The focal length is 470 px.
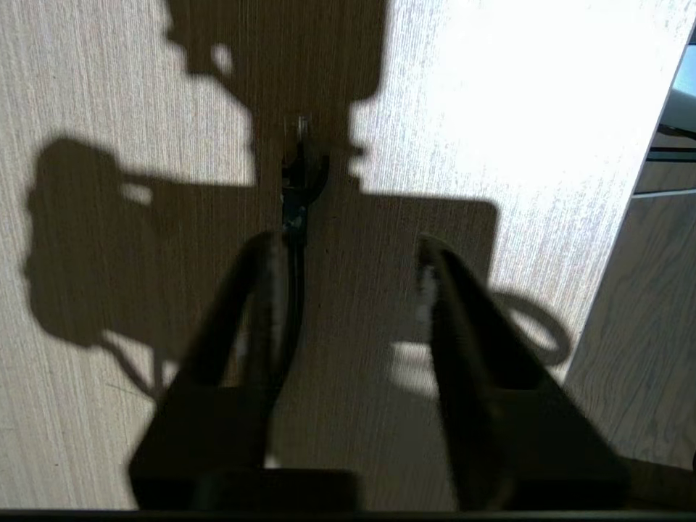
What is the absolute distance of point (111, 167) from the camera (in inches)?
6.32

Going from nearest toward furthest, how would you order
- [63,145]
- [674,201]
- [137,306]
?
[63,145] → [137,306] → [674,201]

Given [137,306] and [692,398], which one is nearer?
[137,306]

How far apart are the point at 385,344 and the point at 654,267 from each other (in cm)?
100.1

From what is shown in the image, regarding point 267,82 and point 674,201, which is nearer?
point 267,82

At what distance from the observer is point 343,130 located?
14.5cm

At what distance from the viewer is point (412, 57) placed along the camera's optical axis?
13.4 cm

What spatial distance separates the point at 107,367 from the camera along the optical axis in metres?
0.204

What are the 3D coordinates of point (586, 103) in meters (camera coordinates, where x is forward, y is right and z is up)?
(0.134, 0.064, 0.043)

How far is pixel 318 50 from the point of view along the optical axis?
13.5cm

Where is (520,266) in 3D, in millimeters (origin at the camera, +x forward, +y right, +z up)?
(156, 55, -2)

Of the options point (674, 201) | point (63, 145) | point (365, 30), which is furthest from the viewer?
point (674, 201)

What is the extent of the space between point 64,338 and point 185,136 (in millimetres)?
117

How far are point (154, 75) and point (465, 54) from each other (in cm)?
9.3

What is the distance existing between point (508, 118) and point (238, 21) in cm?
8.2

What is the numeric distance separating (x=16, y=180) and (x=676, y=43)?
0.214 m

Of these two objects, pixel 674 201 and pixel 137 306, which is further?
pixel 674 201

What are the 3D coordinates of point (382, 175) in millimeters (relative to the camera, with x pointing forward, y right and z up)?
(149, 10, 27)

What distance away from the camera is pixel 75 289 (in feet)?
0.614

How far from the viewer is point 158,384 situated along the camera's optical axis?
20.3cm

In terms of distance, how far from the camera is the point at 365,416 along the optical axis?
193mm

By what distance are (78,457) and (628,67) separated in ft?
0.942

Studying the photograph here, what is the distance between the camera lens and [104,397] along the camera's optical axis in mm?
213
